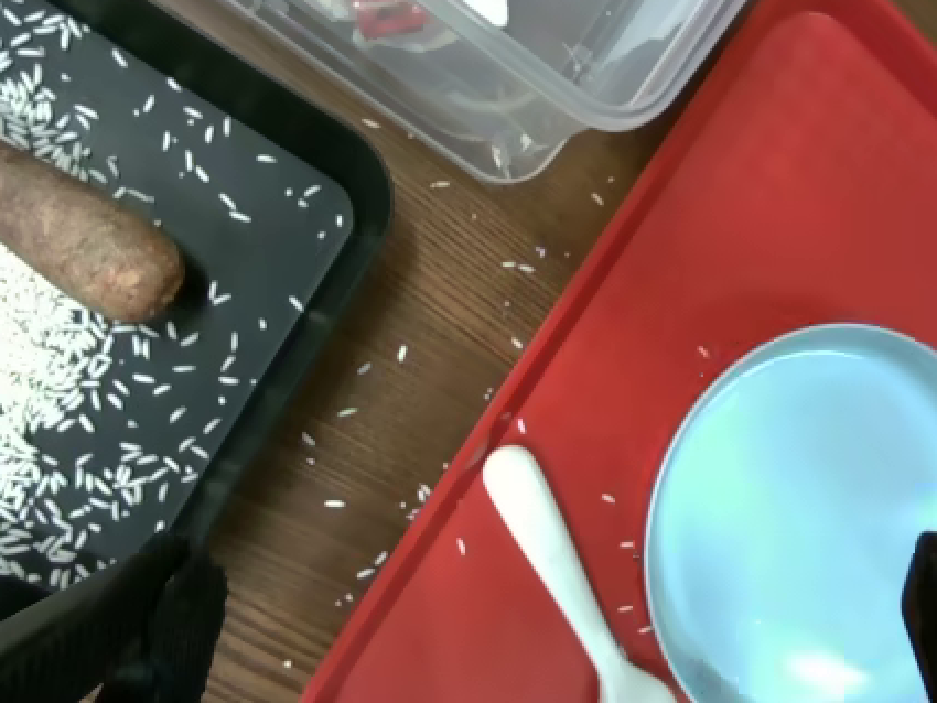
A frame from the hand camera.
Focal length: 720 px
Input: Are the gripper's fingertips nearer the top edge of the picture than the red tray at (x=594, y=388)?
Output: No.
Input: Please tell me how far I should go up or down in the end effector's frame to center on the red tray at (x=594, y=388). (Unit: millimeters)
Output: You'd move 83 mm down.
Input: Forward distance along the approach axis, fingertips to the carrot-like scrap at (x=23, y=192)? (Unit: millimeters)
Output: Looks like 136 mm.
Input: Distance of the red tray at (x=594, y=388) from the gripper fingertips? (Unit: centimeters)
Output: The gap is 19.8 cm.
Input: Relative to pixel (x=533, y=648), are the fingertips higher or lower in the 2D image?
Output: In the 2D image, the fingertips appear higher than pixel (x=533, y=648).
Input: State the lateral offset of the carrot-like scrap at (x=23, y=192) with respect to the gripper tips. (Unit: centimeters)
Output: Maybe 16.2 cm to the left.
